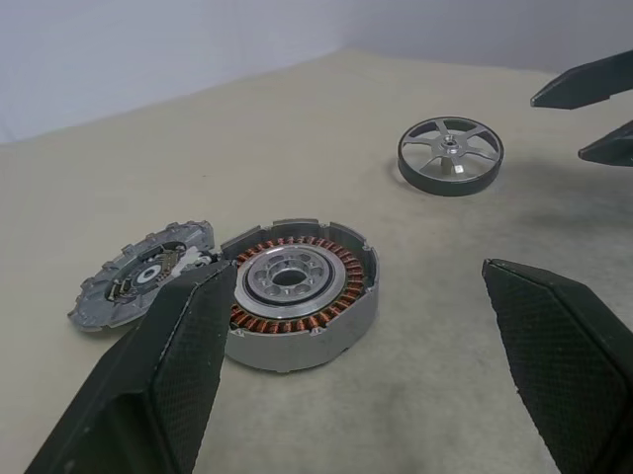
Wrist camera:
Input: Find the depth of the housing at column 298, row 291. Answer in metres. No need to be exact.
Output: 0.20 metres
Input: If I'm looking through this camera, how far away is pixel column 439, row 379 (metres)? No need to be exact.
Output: 0.17 metres
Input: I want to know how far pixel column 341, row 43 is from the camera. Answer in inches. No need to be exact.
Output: 33 inches
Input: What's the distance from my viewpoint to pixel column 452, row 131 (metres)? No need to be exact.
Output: 0.34 metres
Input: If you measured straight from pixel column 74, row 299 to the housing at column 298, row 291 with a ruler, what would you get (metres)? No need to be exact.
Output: 0.15 metres
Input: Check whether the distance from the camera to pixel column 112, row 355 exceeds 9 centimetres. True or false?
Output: false
